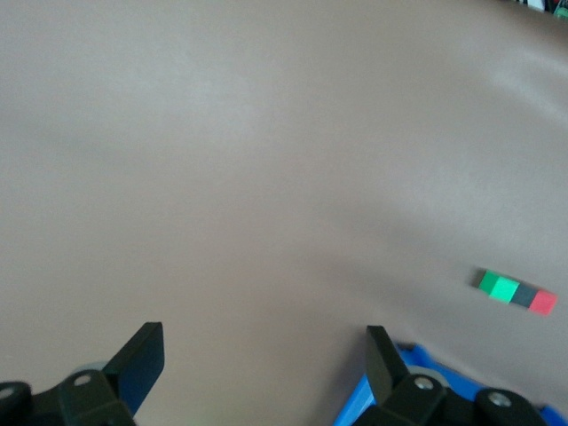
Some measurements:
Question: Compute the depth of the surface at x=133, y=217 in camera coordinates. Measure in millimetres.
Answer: Maybe 560 mm.

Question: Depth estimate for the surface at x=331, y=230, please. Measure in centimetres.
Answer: Its depth is about 55.4 cm.

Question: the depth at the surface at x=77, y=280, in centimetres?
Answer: It's 58.5 cm away.

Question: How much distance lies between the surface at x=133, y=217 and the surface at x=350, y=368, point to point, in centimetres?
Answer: Looks like 45.0 cm.

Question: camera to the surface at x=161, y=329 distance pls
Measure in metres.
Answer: I'd say 0.154 m.

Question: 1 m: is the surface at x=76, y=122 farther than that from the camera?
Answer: no

